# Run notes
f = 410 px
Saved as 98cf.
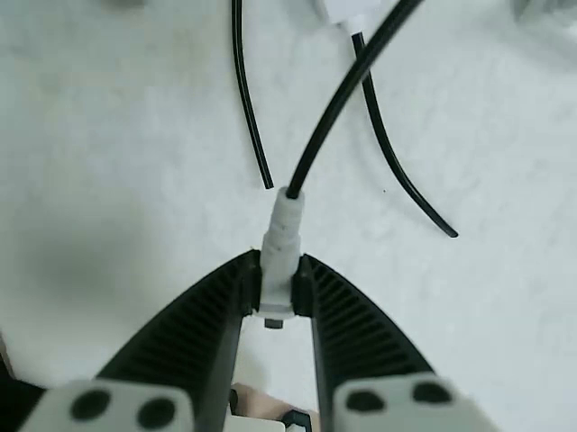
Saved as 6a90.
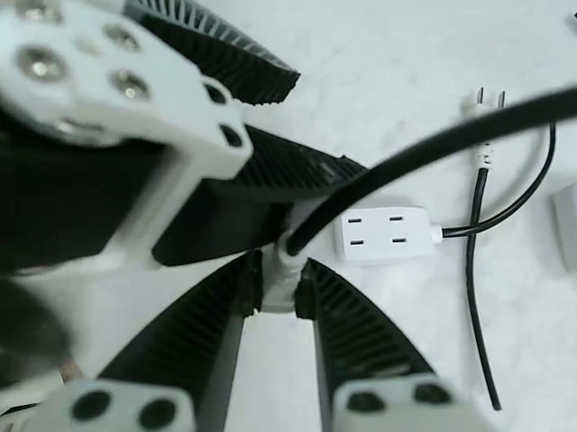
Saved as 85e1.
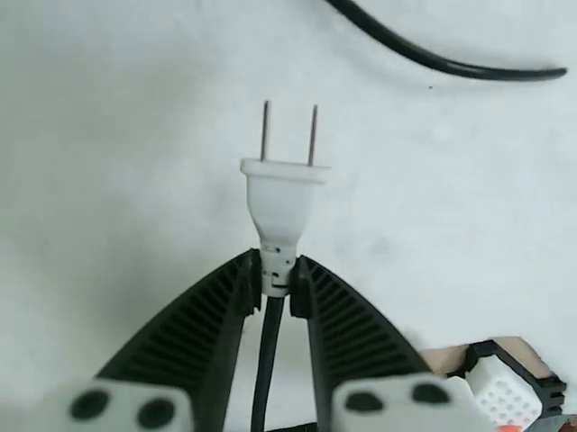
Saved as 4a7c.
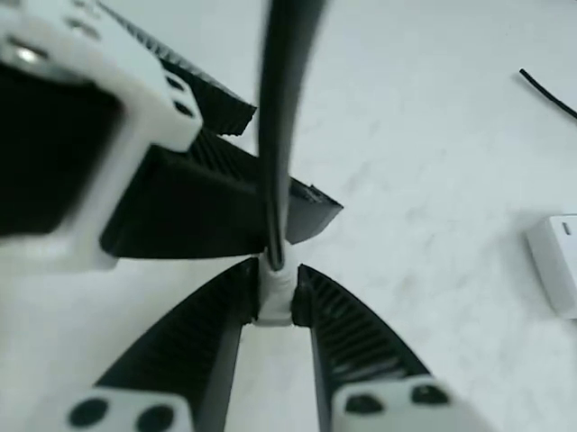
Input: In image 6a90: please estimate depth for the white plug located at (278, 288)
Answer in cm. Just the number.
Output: 12.4
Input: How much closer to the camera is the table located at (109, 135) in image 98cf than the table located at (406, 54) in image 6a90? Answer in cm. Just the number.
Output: 6.4
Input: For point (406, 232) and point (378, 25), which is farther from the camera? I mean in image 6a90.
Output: point (378, 25)
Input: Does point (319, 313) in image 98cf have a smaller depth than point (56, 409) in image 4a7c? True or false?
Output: False.
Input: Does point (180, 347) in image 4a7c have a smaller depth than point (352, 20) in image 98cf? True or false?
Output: True.
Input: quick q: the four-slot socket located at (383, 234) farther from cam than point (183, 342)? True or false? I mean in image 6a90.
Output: True.
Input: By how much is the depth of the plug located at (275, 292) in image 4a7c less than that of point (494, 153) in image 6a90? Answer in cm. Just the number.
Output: 12.9
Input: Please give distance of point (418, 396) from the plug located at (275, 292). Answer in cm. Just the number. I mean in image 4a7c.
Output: 5.5
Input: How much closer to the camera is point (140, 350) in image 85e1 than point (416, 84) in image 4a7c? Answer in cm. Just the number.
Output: 20.5
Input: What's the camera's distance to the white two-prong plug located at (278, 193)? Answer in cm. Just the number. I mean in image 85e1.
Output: 12.0
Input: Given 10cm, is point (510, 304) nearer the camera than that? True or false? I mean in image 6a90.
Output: False.
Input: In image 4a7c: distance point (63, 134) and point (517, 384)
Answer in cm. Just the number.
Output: 20.8
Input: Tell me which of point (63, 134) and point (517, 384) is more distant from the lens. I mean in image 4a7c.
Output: point (517, 384)
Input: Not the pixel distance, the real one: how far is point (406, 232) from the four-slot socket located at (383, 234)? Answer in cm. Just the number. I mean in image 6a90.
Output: 1.2
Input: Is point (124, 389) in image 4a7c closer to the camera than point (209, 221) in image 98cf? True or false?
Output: True.
